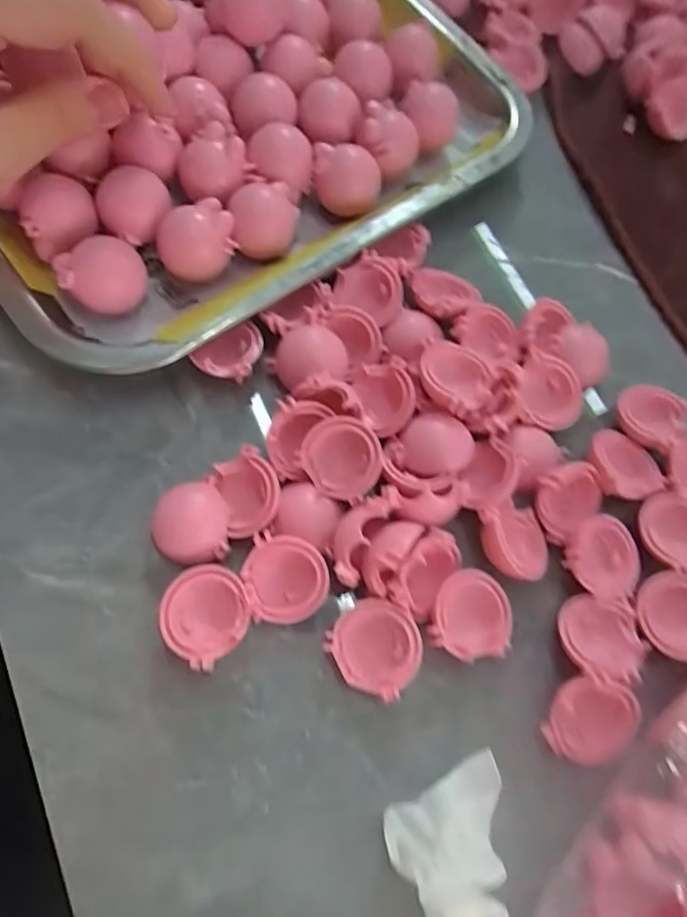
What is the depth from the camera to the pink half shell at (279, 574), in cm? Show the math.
Edge pixels: (284, 535), (284, 625)
Actual size parallel to the image plane ~ 3.1 cm
Apparent size = 625 - 535 = 90 px
Focal length ~ 580 px
Distance from the camera = focal length * actual size / apparent size = 580 * 3.1 / 90 = 20.0 cm
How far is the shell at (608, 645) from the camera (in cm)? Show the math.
Edge pixels: (556, 624), (648, 649)
Actual size parallel to the image plane ~ 3.4 cm
Apparent size = sqrt((648 - 556)**2 + (649 - 624)**2) = 95 px
Distance from the camera = focal length * actual size / apparent size = 580 * 3.4 / 95 = 20.8 cm
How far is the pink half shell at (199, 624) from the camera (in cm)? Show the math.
Edge pixels: (205, 564), (205, 672)
Actual size parallel to the image plane ~ 3.7 cm
Apparent size = 672 - 564 = 108 px
Distance from the camera = focal length * actual size / apparent size = 580 * 3.7 / 108 = 19.9 cm
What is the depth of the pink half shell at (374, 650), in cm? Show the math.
Edge pixels: (336, 620), (417, 674)
Actual size parallel to the image plane ~ 3.4 cm
Apparent size = sqrt((417 - 336)**2 + (674 - 620)**2) = 97 px
Distance from the camera = focal length * actual size / apparent size = 580 * 3.4 / 97 = 20.3 cm
